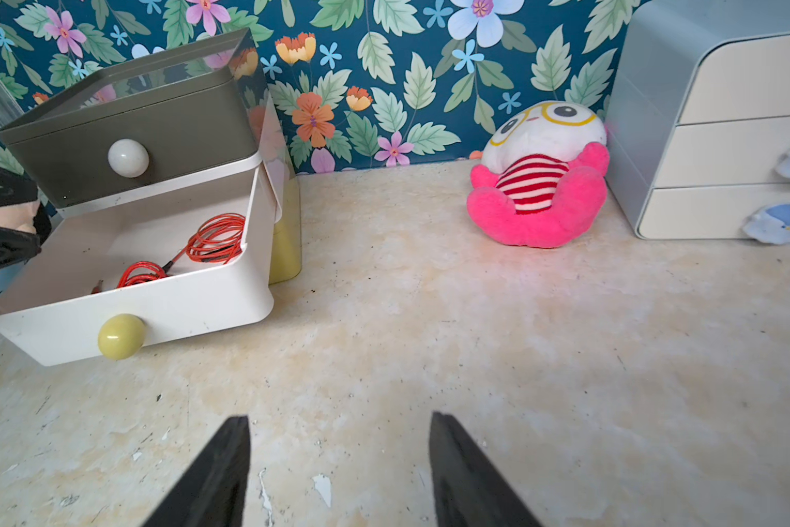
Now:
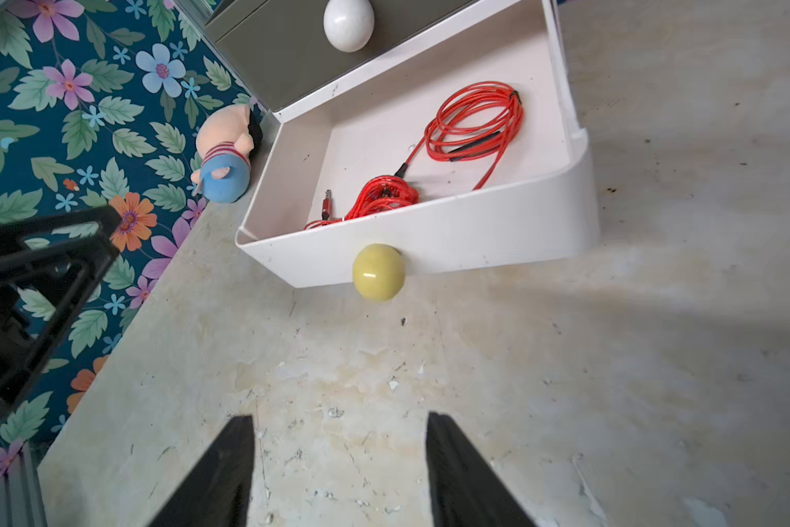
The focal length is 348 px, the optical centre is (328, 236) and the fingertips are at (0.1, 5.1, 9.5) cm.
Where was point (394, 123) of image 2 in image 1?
[167, 233]
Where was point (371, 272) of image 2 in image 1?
[114, 334]
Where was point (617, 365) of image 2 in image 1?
[295, 402]
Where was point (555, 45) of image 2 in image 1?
[254, 198]
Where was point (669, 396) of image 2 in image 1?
[317, 415]
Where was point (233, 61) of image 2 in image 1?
[22, 163]
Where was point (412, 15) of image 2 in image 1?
[176, 164]
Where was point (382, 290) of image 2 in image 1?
[121, 348]
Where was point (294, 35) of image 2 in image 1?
[85, 157]
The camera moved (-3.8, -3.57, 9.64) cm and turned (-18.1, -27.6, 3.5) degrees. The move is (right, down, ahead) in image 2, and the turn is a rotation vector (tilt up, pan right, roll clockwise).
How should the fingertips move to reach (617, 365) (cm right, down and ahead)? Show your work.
Same point in image 1: (295, 402)
Lens distortion: small
Without the rotation = (295, 402) rotated by (18.1, 27.6, -3.5) degrees = (473, 283)
Disparity in x = 473 - 617 = -144 px
Pixels from centre = 473 - 328 = 145 px
Depth = (focal length * move right - pixels from centre * move ahead) / disparity = (348 * (-3.8) - 145 * 9.64) / (-144) = (-1322.4 - 1397.8) / (-144) = -2720.2 / (-144) = 18.9 cm
Right of the camera ≈ 15.6 cm
Down from the camera ≈ 6.6 cm
From the fingertips = (right, down, depth) - fingertips = (15.6, 6.6, 18.9) - (0.1, 5.1, 9.5) = (15.5, 1.5, 9.4) cm
Would closing now pinch that exact spot? no
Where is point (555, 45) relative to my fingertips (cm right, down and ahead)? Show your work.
Same point in image 1: (254, 198)
Lens distortion: small
Without the rotation = (254, 198) rotated by (18.1, 27.6, -3.5) degrees = (421, 75)
Disparity in x = 421 - 555 = -134 px
Pixels from centre = 421 - 328 = 93 px
Depth = (focal length * move right - pixels from centre * move ahead) / disparity = (348 * (-3.8) - 93 * 9.64) / (-134) = (-1322.4 - 896.52) / (-134) = -2218.92 / (-134) = 16.6 cm
Right of the camera ≈ 10.8 cm
Down from the camera ≈ -8.5 cm
From the fingertips = (right, down, depth) - fingertips = (10.8, -8.5, 16.6) - (0.1, 5.1, 9.5) = (10.7, -13.6, 7.1) cm
Would closing now pinch that exact spot? no
